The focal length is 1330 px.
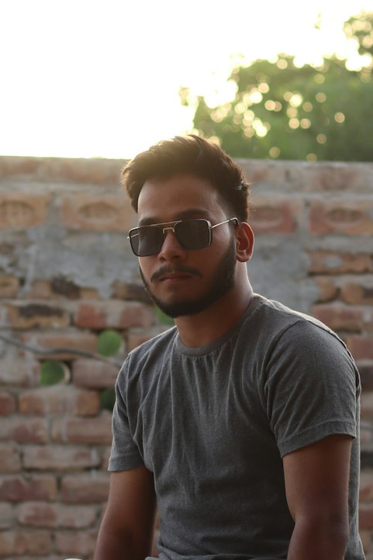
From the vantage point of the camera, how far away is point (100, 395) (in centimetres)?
522

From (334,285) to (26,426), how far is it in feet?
4.50

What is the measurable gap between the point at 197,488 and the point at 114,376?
2.67 metres

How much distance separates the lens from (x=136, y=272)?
5.37 metres

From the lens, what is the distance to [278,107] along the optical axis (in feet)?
82.7

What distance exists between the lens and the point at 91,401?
5.22m

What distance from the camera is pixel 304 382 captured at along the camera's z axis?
243 cm

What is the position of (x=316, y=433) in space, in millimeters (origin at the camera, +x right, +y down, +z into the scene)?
(232, 275, 2364)

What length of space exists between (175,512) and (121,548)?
0.22 meters

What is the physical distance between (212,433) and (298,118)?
2139cm

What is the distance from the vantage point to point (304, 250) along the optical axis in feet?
17.8

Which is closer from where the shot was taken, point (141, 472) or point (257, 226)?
point (141, 472)

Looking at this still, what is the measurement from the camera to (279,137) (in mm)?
22630

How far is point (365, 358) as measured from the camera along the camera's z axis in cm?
539

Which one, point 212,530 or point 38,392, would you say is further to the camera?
point 38,392

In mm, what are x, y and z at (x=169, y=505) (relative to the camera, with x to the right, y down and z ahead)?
(-35, 456, 2668)

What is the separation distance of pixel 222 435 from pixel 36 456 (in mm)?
2725

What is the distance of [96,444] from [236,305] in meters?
2.66

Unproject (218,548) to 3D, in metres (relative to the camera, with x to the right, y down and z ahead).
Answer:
(0.06, 0.52, 2.55)

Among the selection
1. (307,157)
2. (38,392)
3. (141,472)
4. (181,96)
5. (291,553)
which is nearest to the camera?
(291,553)

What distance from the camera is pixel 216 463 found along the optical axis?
2.56 m

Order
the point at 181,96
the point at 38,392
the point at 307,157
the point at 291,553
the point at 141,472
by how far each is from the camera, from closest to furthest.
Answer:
the point at 291,553, the point at 141,472, the point at 38,392, the point at 307,157, the point at 181,96

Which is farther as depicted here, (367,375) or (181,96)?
(181,96)
